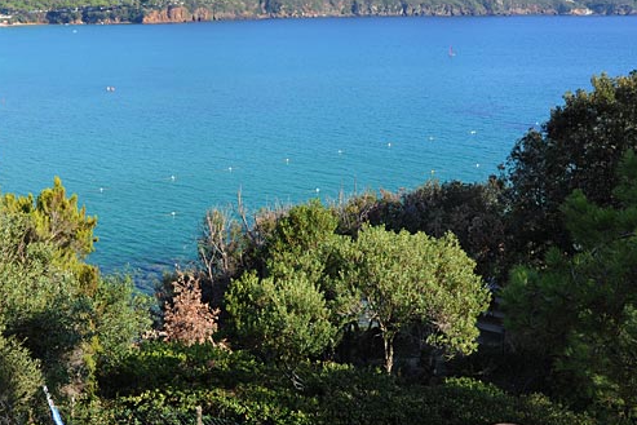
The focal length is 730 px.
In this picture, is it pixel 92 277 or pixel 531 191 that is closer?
pixel 92 277

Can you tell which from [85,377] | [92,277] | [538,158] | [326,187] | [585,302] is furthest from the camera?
[326,187]

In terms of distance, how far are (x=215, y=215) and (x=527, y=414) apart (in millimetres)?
19786

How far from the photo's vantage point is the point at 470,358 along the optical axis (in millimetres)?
19135

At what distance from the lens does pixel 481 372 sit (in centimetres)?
1834

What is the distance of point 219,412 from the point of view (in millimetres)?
10922

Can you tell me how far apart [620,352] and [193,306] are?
43.5ft

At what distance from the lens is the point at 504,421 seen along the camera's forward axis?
396 inches

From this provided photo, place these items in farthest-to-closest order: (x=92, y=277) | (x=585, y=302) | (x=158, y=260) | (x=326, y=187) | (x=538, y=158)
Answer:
(x=326, y=187) > (x=158, y=260) > (x=538, y=158) > (x=92, y=277) > (x=585, y=302)

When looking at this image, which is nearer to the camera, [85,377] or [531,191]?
[85,377]

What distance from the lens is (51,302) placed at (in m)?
11.6

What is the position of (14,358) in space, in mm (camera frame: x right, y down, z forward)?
(-4101, 1968, 9347)

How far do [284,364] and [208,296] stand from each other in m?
14.0

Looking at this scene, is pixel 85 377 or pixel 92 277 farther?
pixel 92 277

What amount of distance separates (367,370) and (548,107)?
2643 inches

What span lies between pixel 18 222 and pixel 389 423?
9.08 m

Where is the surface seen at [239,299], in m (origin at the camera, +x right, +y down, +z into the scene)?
(-1.93, 2.13, 17.61)

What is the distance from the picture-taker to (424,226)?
28.7 metres

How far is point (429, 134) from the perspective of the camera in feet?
212

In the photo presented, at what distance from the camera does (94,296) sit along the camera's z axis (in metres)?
15.0

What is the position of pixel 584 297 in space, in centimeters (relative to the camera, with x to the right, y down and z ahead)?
(299, 98, 857)

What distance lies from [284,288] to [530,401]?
6.47m

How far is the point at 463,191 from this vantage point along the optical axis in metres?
29.3
